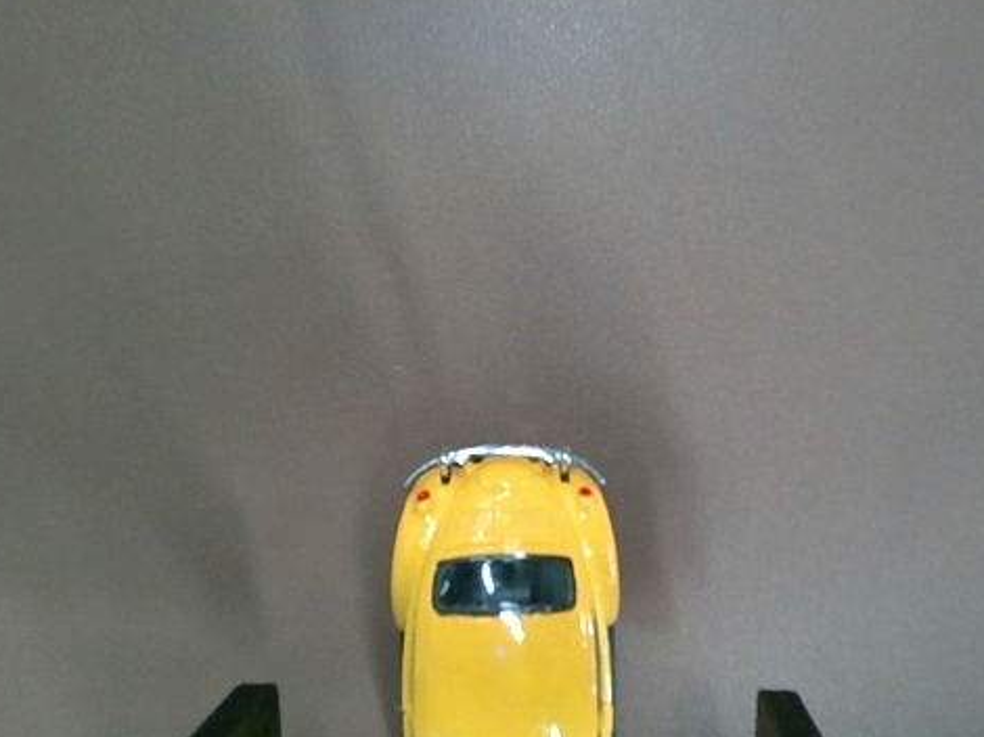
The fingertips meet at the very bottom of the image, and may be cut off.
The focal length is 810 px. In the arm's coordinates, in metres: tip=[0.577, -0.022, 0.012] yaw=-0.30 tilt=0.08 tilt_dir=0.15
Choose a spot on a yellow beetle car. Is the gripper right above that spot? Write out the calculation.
Yellow beetle car: at (505, 572)
Spot straight below the gripper: (525, 708)
Offset right in the image ≈ -0.003 m
Offset up in the image ≈ 0.034 m
Image right, in the arm's axes = (cos(yaw), sin(yaw)) = (cos(-0.30), sin(-0.30)) = (0.955, -0.296)
Image up, in the arm's axes = (-sin(yaw), cos(yaw)) = (0.296, 0.955)
Move = offset right · image right + offset up · image up = -0.003 · (0.955, -0.296) + 0.034 · (0.296, 0.955) = (0.007, 0.033) m
Target = tip + move = (0.577, -0.022) + (0.007, 0.033) = (0.584, 0.011) m
Length of the move = √(0.007² + 0.033²) = 0.034 m
Lined up (within 0.02 m)? 0.034 ≥ 0.02, so no
